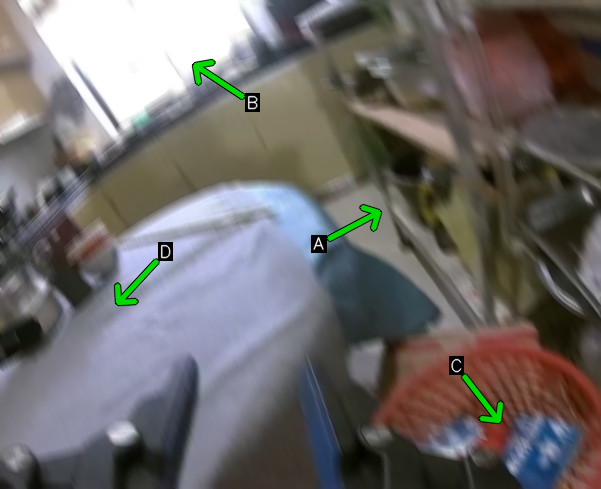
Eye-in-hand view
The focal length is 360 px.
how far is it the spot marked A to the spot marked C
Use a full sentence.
The vector from the spot marked A to the spot marked C has a length of 1374 mm.

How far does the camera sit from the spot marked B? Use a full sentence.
The photo places the spot marked B at a depth of 1658 mm.

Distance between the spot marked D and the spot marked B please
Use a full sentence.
The distance from the spot marked D to the spot marked B is 1478 mm.

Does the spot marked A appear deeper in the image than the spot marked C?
Yes.

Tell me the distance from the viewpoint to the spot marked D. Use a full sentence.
In this image, the depth of the spot marked D is roughly 633 mm.

